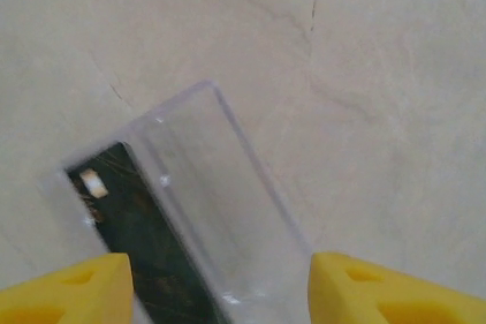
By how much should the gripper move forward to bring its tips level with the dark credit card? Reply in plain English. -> 65 mm.
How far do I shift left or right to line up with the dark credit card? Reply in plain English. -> 26 mm to the left.
